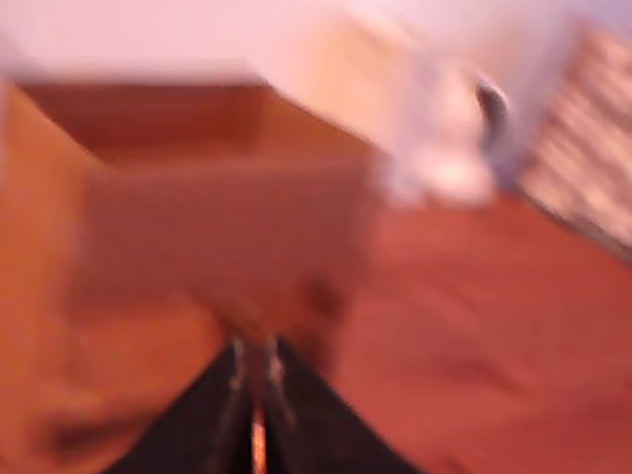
### Which is further off, the point at [33, 56] or the point at [606, 147]?
the point at [606, 147]

### Estimate depth: the point at [503, 79]. Report lengths in cm.
95.0 cm

### Does the point at [136, 71] appear closer to the camera than the point at [297, 423] in this picture? Write 1 for yes and 0 for no.
0

